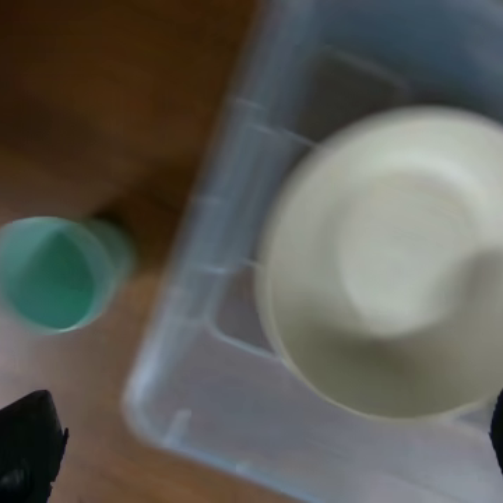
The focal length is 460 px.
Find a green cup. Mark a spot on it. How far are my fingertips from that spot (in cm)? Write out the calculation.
Where the fingertips would meet: at (278, 413), depth ≈ 9.5 cm
Green cup: at (31, 256), depth ≈ 31.1 cm
Forward = object depth - fingertip depth = 31.1 - 9.5 = 21.6 cm
Right of the fingertips ≈ -17.2 cm
Down from the fingertips ≈ -3.1 cm
Distance = √(forward² + right² + down²) = √(21.6² + (-17.2)² + (-3.1)²) = 27.8 cm
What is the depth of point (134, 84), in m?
0.348
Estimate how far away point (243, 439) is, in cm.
39.6
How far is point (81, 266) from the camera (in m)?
0.333
